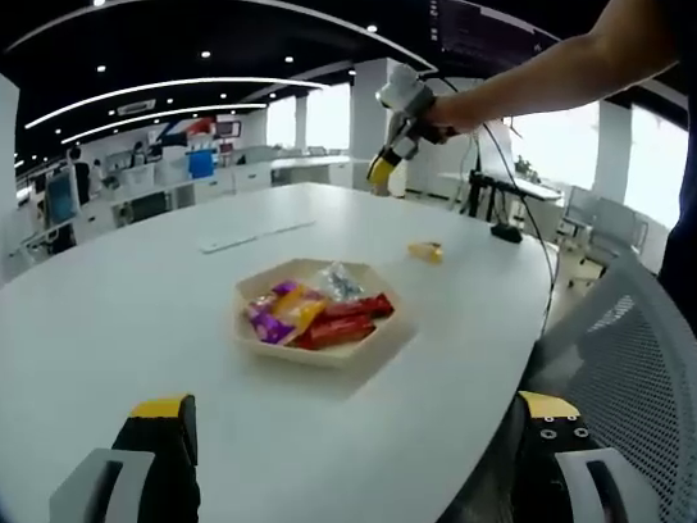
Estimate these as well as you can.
The distance between the lens and the point at (393,308) is 32.6cm.
The distance between the lens and the point at (461,371) is 24.9cm.
The distance between the lens and the point at (355,142) is 461.7cm.
